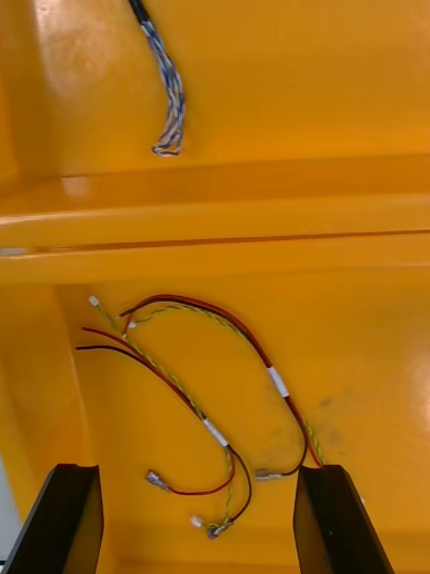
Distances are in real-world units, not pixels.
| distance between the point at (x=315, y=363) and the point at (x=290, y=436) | 5.8 cm |
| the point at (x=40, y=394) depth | 24.8 cm |
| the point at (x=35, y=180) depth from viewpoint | 23.4 cm |
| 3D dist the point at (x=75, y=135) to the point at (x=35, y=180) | 3.4 cm |
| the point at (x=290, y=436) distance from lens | 29.4 cm |
